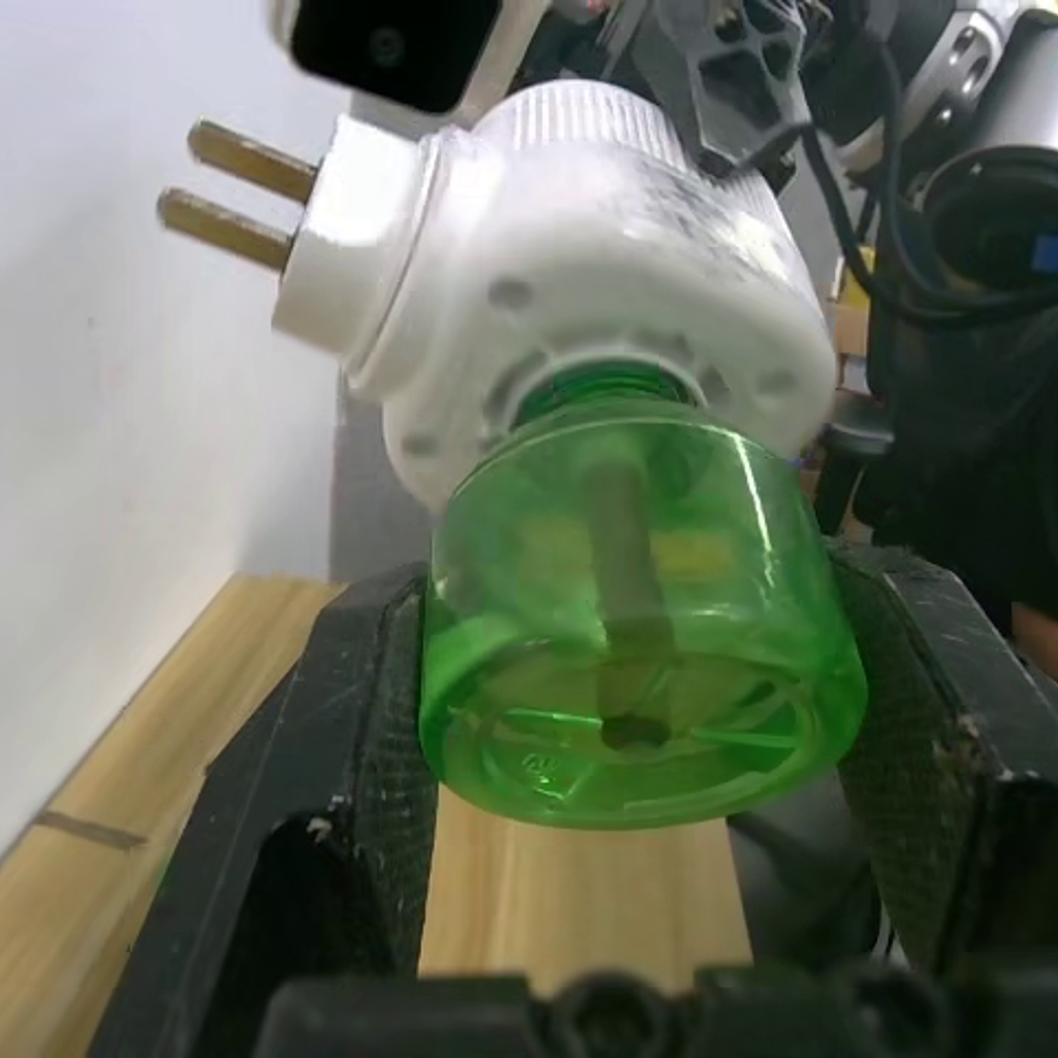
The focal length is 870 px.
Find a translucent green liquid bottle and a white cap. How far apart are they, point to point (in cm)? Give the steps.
Translucent green liquid bottle: pixel (644, 662), depth ≈ 7.5 cm
White cap: pixel (355, 241), depth ≈ 10.2 cm
Offset across the image ≈ 5.5 cm
Depth offset = 10.2 − 7.5 = 2.7 cm
Straight-line distance = √(offset across the image² + depth offset²) = √(5.5² + 2.7²) = 6.1 cm
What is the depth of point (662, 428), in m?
0.089
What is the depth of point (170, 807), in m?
0.389
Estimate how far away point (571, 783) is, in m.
0.090
